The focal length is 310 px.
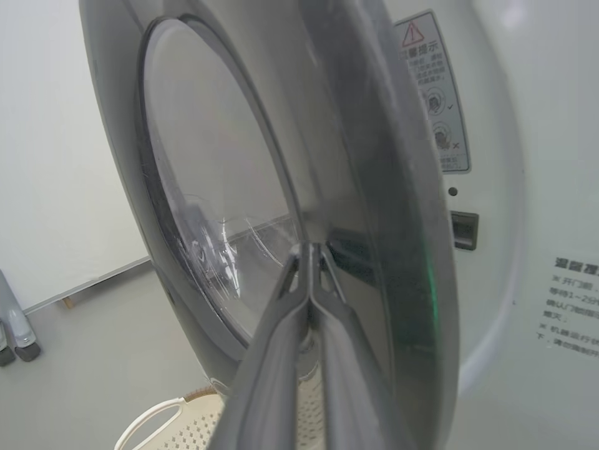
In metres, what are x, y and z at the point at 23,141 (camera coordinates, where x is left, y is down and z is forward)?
(0.794, -0.240, 0.869)

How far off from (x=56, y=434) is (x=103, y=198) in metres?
0.70

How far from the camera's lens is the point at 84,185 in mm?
984

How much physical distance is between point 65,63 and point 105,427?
98.0 centimetres

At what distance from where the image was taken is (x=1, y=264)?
878 mm

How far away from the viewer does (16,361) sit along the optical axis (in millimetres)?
839

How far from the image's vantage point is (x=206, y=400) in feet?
1.51

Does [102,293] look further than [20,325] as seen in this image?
Yes

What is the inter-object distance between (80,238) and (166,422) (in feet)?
2.67

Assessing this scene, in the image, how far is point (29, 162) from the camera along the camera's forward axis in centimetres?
88.8

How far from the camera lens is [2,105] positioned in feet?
2.69

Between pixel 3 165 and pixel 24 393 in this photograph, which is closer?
pixel 24 393

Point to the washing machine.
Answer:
[554, 156]

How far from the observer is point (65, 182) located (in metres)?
0.95

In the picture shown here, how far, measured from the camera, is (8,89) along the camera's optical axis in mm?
824

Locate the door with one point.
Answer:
(391, 207)

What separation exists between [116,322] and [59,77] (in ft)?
2.45

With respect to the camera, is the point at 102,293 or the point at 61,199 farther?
the point at 102,293

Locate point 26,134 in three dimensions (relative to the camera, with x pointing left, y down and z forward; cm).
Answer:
(78.5, -26.0, 87.1)
